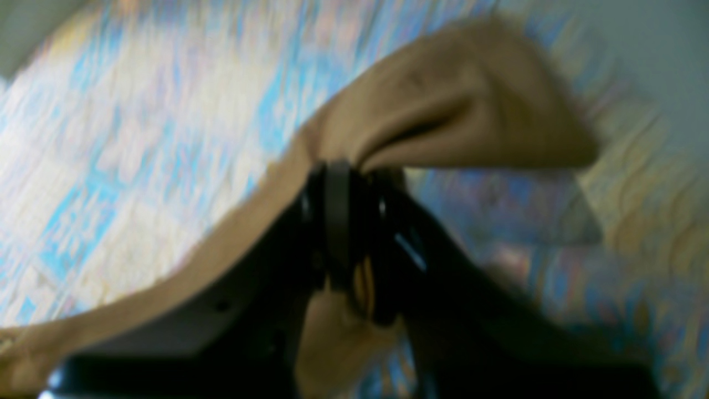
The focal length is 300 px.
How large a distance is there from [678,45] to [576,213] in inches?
5.80

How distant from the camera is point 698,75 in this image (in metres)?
0.19

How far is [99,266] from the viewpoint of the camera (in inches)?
10.84

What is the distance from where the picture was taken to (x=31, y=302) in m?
0.28

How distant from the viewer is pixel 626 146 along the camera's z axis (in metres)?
0.19

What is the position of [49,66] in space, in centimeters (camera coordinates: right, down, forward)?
(-45.7, -19.9, 44.5)

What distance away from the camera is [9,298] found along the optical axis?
11.40 inches

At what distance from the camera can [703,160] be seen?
172mm

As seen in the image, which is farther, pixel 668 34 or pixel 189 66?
pixel 189 66

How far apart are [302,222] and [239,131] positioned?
0.23 meters

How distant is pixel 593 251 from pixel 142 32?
21.22 inches

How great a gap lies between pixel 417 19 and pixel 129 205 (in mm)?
322

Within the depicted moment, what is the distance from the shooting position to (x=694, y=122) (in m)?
0.18

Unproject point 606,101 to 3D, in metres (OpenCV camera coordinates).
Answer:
(0.166, -0.065, 0.198)

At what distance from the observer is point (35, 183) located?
349mm

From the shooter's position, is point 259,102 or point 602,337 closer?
point 602,337

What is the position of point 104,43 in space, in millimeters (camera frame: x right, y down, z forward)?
(-351, -219, 420)

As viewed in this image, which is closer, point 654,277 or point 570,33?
point 654,277

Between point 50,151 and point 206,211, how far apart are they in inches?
10.63

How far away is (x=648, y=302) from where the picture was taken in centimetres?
15.8

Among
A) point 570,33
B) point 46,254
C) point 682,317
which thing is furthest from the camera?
point 46,254

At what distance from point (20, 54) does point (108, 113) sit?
30.4 cm

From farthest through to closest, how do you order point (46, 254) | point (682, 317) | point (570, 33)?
point (46, 254), point (570, 33), point (682, 317)
